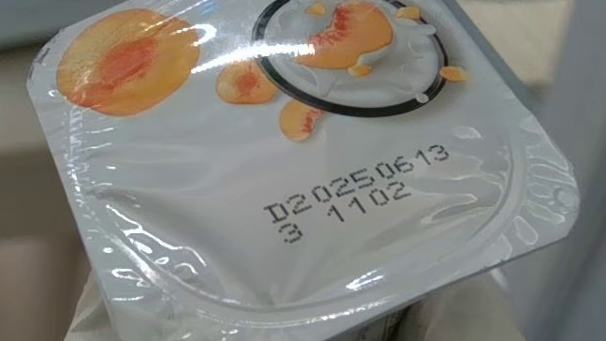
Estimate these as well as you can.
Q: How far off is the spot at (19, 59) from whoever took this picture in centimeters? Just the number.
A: 49.4
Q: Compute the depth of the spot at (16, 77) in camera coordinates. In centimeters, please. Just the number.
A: 47.6
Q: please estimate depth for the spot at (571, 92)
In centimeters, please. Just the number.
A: 19.1
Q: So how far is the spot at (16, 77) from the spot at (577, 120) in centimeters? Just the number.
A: 42.6
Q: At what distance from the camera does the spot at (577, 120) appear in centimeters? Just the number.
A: 18.8
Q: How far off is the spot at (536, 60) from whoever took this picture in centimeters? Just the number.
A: 47.7
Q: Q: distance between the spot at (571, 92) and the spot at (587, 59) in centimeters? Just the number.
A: 1.4
